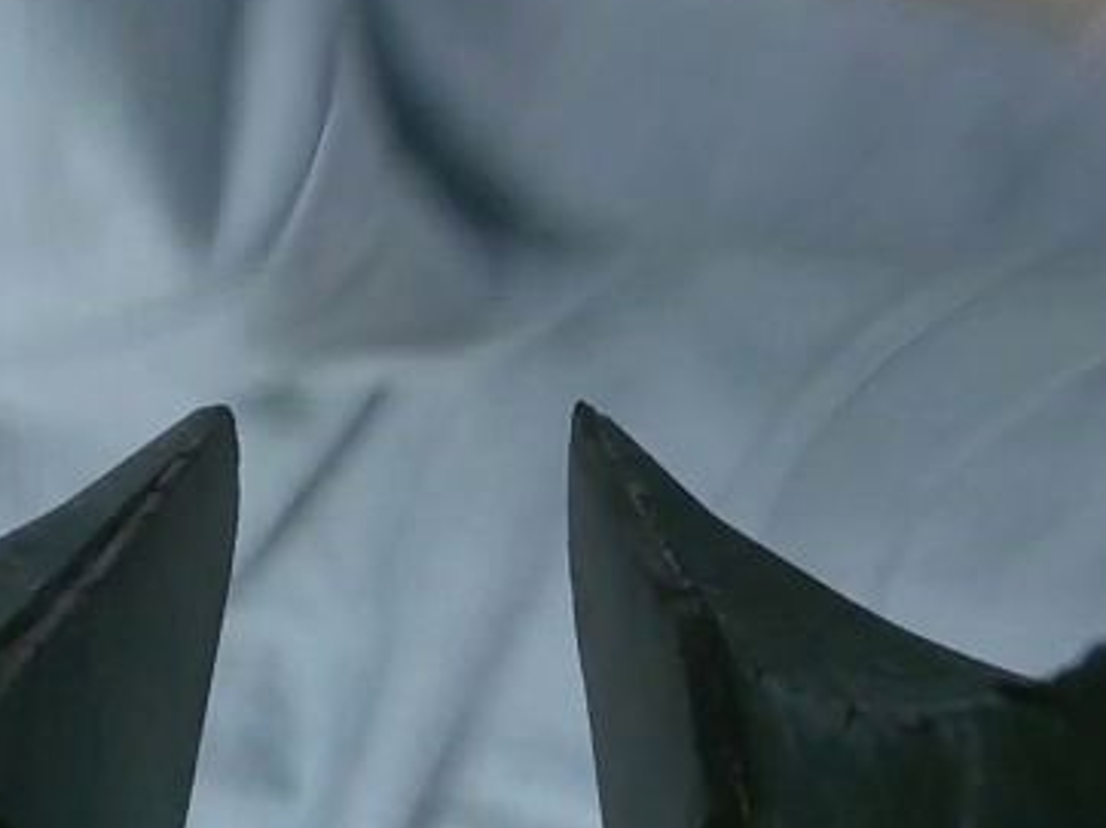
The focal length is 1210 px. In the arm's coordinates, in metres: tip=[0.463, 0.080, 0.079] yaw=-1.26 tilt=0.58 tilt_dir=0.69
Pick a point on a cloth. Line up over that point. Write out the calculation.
Cloth: at (236, 99)
Going straight down, the gripper lands at: (499, 280)
Error right in the image ≈ -0.046 m
Error up in the image ≈ 0.030 m
Image right, in the arm's axes = (cos(yaw), sin(yaw)) = (cos(-1.26), sin(-1.26)) = (0.306, -0.952)
Image up, in the arm's axes = (-sin(yaw), cos(yaw)) = (0.952, 0.306)
Move = error right × image right + error up × image up = -0.046 × (0.306, -0.952) + 0.030 × (0.952, 0.306) = (0.014, 0.053) m
Goal = tip + move = (0.463, 0.080) + (0.014, 0.053) = (0.477, 0.133) m
Distance to move = √(0.014² + 0.053²) = 0.055 m
Already lined up (within 0.02 m)? 0.055 ≥ 0.02, so no
